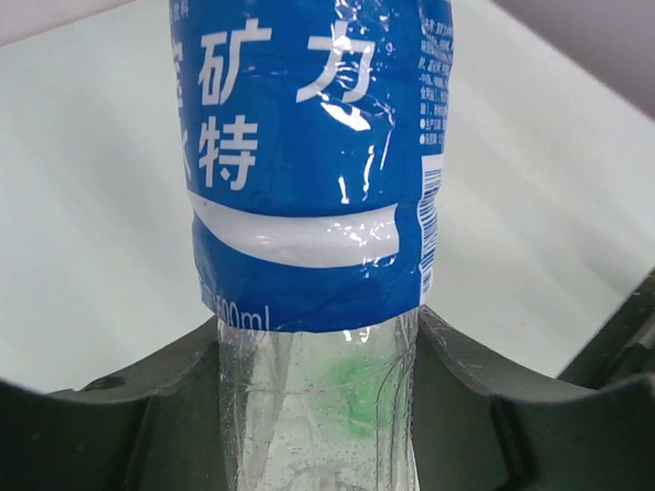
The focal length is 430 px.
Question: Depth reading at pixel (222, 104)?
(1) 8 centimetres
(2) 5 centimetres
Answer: 1

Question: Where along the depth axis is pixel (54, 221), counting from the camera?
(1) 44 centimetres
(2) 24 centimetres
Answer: 1

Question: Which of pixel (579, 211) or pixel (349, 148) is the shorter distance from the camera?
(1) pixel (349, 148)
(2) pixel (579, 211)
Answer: 1

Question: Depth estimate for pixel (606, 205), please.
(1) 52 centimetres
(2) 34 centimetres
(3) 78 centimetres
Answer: 1

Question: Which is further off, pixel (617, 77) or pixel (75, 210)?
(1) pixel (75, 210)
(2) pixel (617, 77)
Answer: 2

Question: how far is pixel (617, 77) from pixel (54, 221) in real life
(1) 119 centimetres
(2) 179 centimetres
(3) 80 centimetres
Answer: 3

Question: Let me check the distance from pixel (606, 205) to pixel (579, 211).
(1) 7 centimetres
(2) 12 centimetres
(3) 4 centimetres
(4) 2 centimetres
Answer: 3

